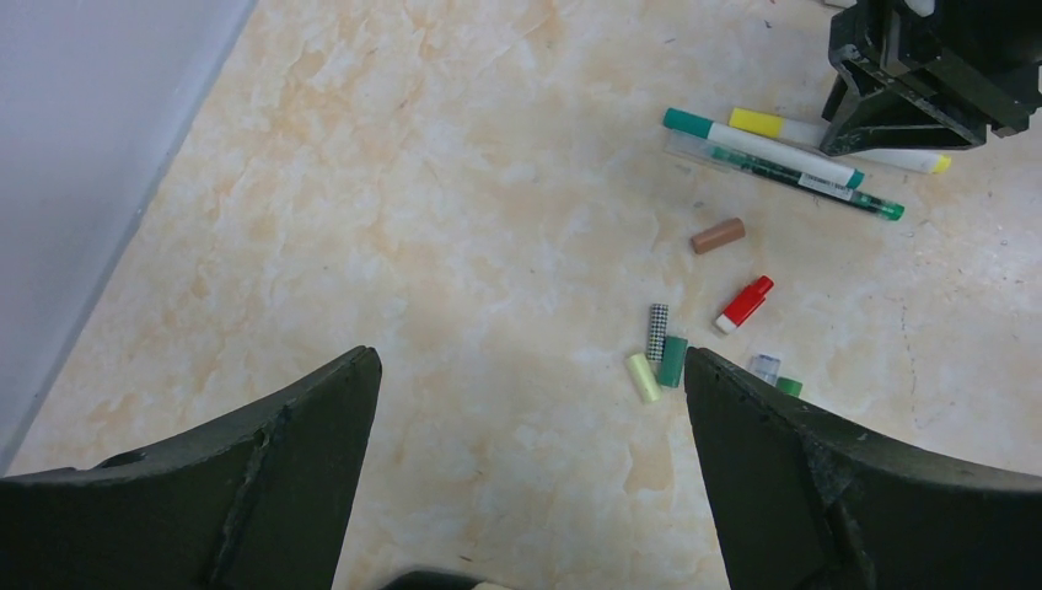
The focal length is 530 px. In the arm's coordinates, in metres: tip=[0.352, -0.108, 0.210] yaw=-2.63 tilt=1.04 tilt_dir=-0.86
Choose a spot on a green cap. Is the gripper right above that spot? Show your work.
Green cap: pixel (671, 368)
Spot straight below the gripper: (626, 369)
Offset right in the image ~ 0.028 m
Offset up in the image ~ 0.001 m
Image right, in the arm's axes = (cos(yaw), sin(yaw)) = (cos(-2.63), sin(-2.63)) = (-0.872, -0.490)
Image up, in the arm's axes = (-sin(yaw), cos(yaw)) = (0.490, -0.872)
Move = offset right * image right + offset up * image up = 0.028 * (-0.872, -0.490) + 0.001 * (0.490, -0.872) = (-0.024, -0.015) m
Target = tip + move = (0.352, -0.108) + (-0.024, -0.015) = (0.328, -0.123) m
Distance to move = sqrt((-0.024)**2 + (-0.015)**2) = 0.028 m
Lined up (within 0.02 m)? 0.028 >= 0.02, so no
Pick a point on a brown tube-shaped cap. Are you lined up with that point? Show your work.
Brown tube-shaped cap: pixel (725, 232)
Spot straight below the gripper: (626, 369)
Offset right in the image ~ 0.062 m
Offset up in the image ~ 0.082 m
Image right, in the arm's axes = (cos(yaw), sin(yaw)) = (cos(-2.63), sin(-2.63)) = (-0.872, -0.490)
Image up, in the arm's axes = (-sin(yaw), cos(yaw)) = (0.490, -0.872)
Move = offset right * image right + offset up * image up = 0.062 * (-0.872, -0.490) + 0.082 * (0.490, -0.872) = (-0.014, -0.102) m
Target = tip + move = (0.352, -0.108) + (-0.014, -0.102) = (0.338, -0.210) m
Distance to move = sqrt((-0.014)**2 + (-0.102)**2) = 0.103 m
Lined up (within 0.02 m)? 0.103 >= 0.02, so no
